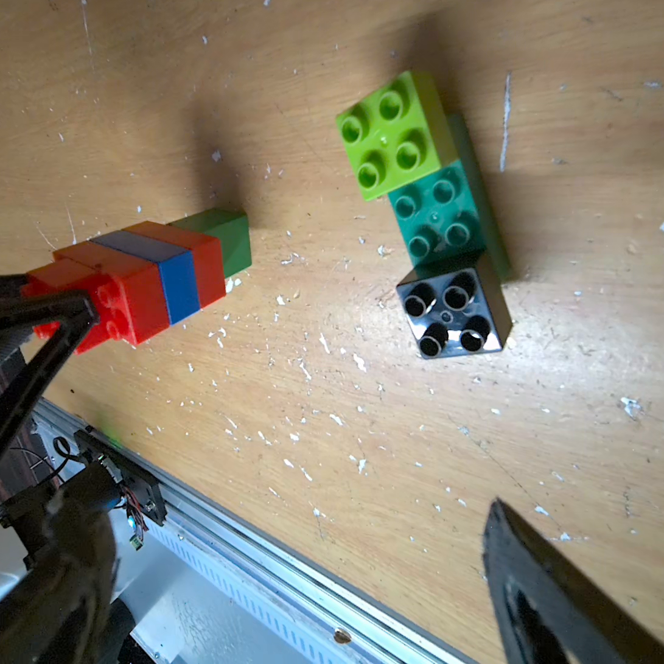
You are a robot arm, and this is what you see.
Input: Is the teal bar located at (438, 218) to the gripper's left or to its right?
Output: Right
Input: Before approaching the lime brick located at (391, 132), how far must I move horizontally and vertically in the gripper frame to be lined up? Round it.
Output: 0.03 metres to the right, 0.07 metres up
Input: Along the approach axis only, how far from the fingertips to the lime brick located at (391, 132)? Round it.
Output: Roughly 0.09 metres
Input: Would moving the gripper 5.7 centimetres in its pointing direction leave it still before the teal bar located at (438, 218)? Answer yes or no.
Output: Yes
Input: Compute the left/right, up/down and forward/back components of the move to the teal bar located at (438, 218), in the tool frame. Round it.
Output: 0.06 metres to the right, 0.04 metres up, 0.09 metres forward
